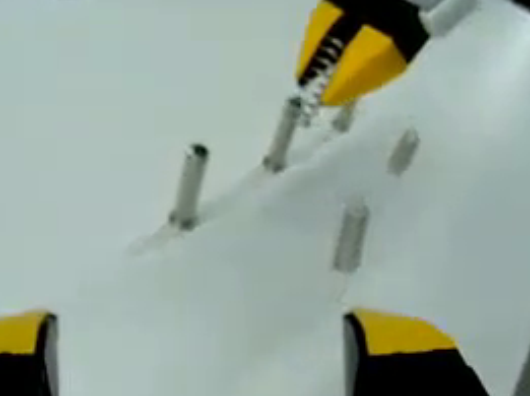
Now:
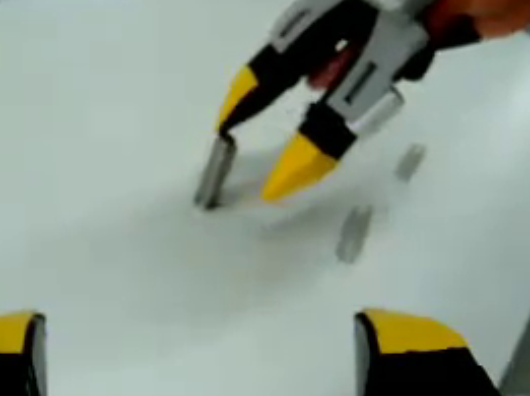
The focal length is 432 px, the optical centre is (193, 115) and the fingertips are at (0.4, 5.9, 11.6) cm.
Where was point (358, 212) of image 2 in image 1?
[353, 213]
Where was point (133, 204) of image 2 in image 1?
[107, 226]
